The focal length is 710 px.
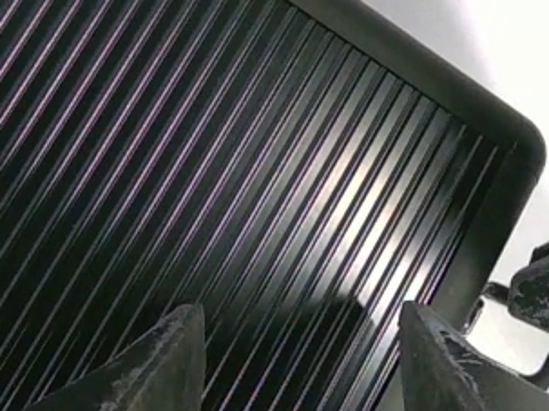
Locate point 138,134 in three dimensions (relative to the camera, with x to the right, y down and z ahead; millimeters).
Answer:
(-30, -16, 160)

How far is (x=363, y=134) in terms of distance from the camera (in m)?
0.17

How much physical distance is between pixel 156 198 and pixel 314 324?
0.05 metres

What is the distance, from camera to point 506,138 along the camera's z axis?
17.2 centimetres

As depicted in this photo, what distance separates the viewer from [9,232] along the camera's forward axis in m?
0.15

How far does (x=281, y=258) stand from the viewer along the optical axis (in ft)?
0.53

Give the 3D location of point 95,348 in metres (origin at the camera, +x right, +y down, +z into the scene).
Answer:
(-0.039, 0.031, 0.156)

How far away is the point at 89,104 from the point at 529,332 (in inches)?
6.38

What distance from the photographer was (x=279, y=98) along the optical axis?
0.541 ft

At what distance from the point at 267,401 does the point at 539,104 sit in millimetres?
148

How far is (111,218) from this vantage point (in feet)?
0.52

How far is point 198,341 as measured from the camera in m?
0.14

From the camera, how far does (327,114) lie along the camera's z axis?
0.17m

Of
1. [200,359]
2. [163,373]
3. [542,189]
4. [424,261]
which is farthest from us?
[542,189]

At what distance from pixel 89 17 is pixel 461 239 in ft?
0.33

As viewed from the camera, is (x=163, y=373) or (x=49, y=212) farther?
(x=49, y=212)

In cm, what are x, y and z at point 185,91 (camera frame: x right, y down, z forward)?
(-2.0, -2.6, 16.2)

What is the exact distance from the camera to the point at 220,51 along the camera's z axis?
0.537 ft

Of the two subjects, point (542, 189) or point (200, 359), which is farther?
point (542, 189)

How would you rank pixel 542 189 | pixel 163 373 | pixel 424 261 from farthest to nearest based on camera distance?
1. pixel 542 189
2. pixel 424 261
3. pixel 163 373

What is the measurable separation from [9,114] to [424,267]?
0.10 m

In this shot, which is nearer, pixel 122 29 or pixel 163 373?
pixel 163 373
